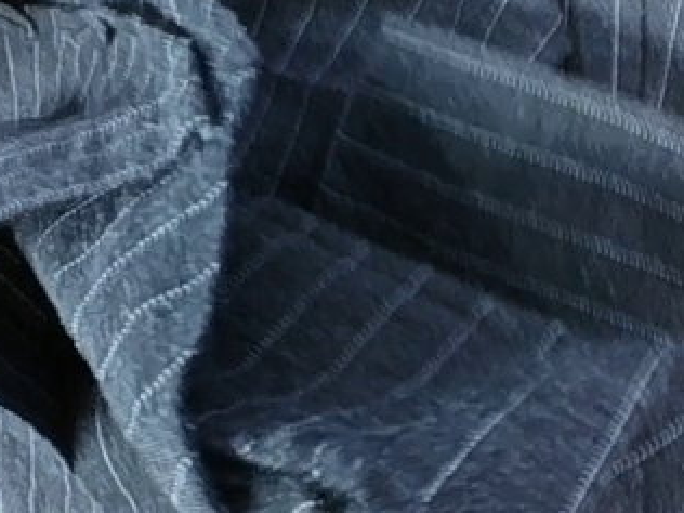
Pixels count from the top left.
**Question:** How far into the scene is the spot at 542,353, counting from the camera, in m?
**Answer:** The depth is 0.117 metres.

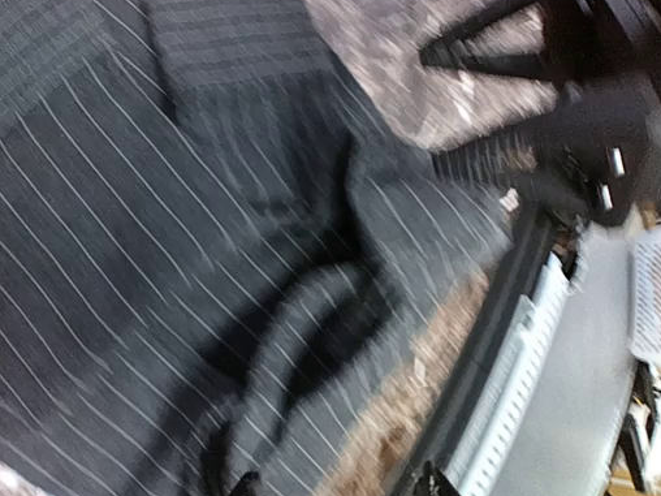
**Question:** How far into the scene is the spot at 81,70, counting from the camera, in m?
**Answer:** The depth is 0.146 metres.

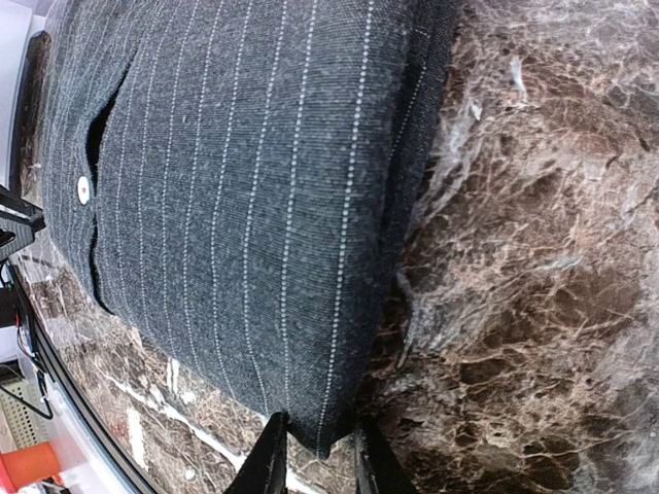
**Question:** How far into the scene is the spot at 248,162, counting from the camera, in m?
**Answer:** The depth is 0.070 metres.

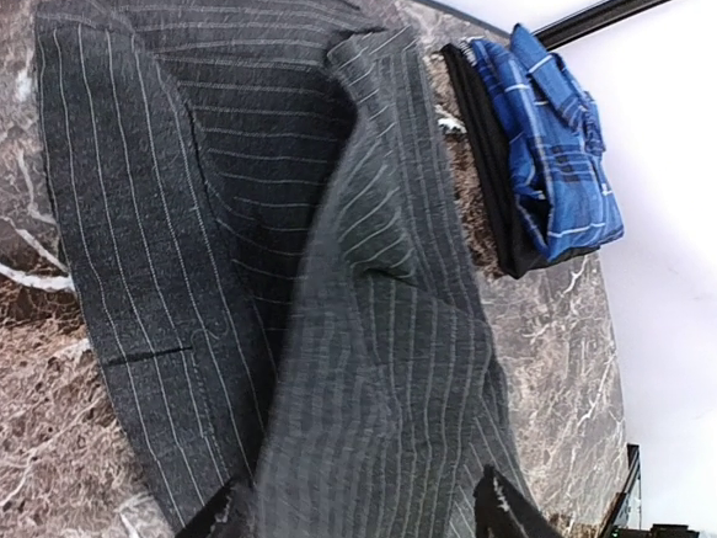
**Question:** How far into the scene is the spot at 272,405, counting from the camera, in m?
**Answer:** The depth is 0.177 metres.

